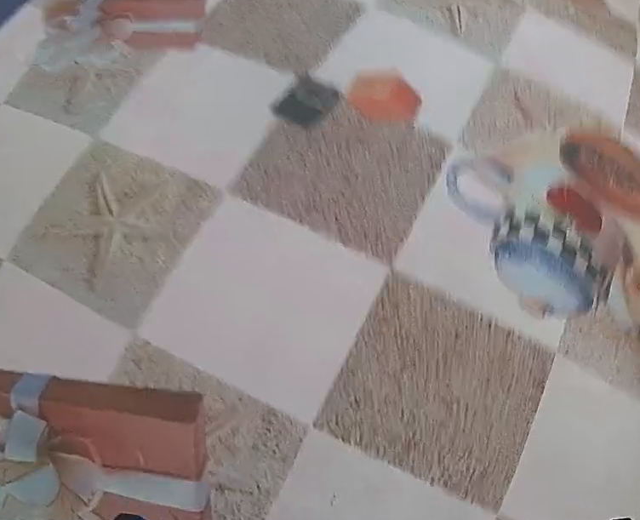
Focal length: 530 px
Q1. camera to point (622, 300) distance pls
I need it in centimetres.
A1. about 17.5 cm

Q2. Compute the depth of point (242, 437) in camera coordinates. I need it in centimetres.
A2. about 14.9 cm

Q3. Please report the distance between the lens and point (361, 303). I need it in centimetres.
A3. about 17.0 cm

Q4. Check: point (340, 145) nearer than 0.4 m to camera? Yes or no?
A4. yes

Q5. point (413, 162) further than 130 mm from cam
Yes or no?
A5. yes

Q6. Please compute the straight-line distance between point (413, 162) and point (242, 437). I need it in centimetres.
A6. about 11.5 cm

